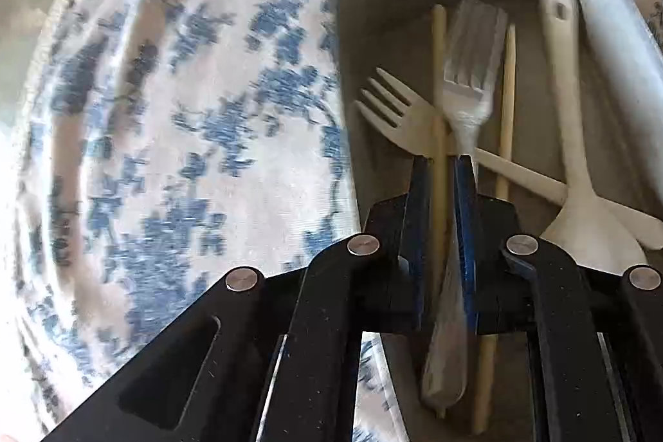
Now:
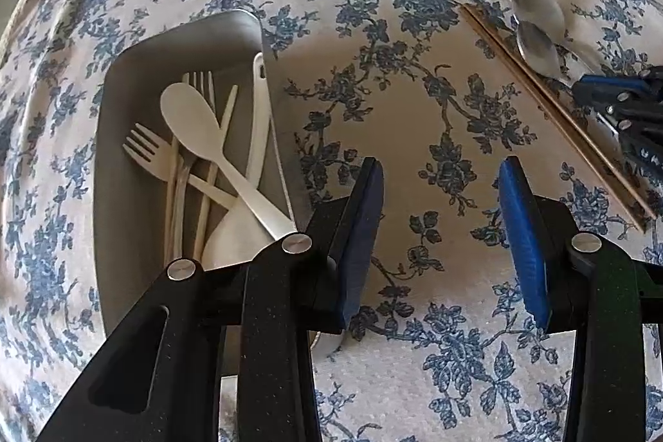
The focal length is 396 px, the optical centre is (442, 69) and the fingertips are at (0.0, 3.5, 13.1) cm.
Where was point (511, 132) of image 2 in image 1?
out of view
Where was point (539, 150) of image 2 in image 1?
out of view
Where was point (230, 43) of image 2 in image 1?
out of view
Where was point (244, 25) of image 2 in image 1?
out of view
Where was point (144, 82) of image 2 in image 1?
[381, 8]
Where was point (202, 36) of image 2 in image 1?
out of view
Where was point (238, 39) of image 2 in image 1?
out of view
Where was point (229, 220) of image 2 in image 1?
[582, 220]
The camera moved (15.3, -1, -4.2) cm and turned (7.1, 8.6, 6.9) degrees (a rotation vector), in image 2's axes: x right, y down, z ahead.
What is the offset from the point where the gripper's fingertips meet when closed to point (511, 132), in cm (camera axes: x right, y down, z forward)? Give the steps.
Same point in image 1: out of view, so can't triangulate
Depth by eye ≈ 24.5 cm
Right of the camera = (x − centre x) × depth / focal length = (511 − 442) × 24.5 / 396 = 4.3 cm
Down from the camera = (y − centre y) × depth / focal length = (132 − 69) × 24.5 / 396 = 3.9 cm
Offset = (right, down, depth) − fingertips = (4.3, 3.9, 24.5) − (0.0, 3.5, 13.1) = (4.3, 0.4, 11.4) cm
Between the fingers? no
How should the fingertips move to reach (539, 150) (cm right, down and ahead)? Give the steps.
Same point in image 1: out of view, so can't triangulate
Depth by eye ≈ 23.7 cm
Right of the camera ≈ 6.0 cm
Down from the camera ≈ 5.0 cm
Offset = (right, down, depth) − fingertips = (6.0, 5.0, 23.7) − (0.0, 3.5, 13.1) = (6.0, 1.5, 10.6) cm
Between the fingers? no
